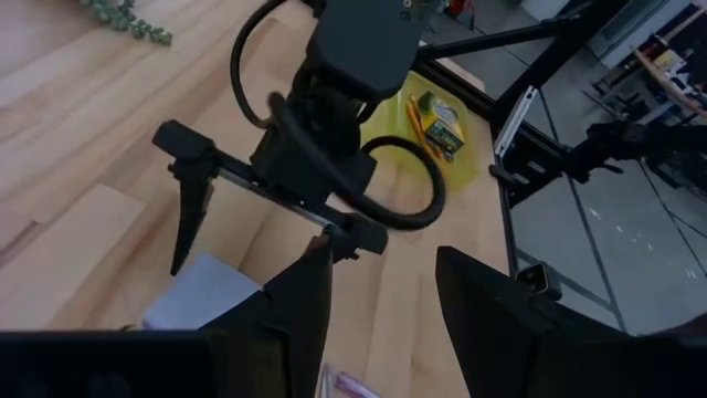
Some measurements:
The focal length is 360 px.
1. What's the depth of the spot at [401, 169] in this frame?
about 523 millimetres
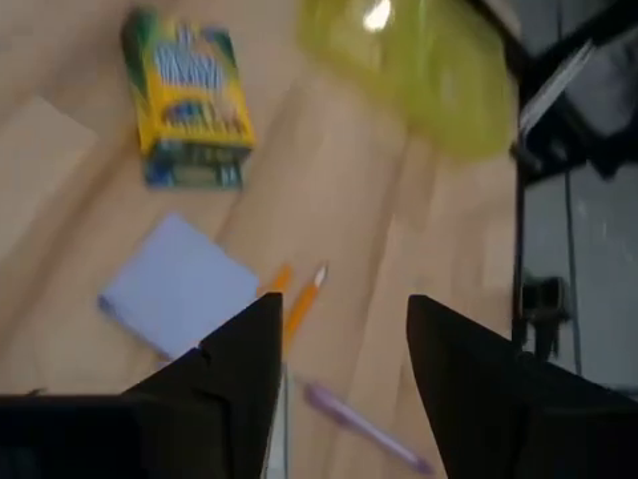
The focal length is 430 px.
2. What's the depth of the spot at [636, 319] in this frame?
about 3125 millimetres
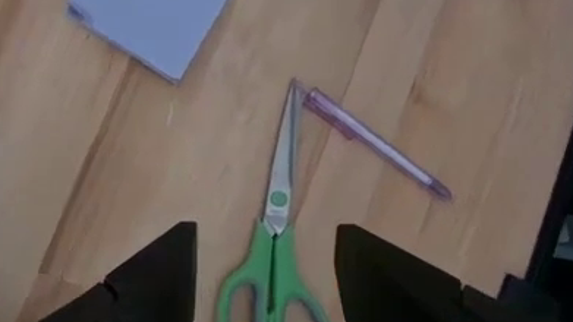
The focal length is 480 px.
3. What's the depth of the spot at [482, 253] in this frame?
about 380 millimetres
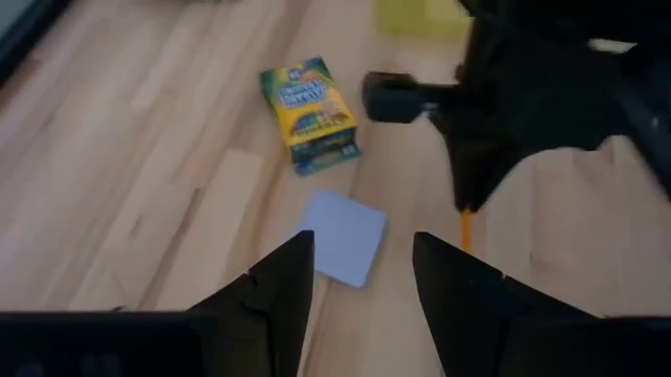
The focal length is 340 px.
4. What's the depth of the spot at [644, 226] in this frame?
about 354 millimetres
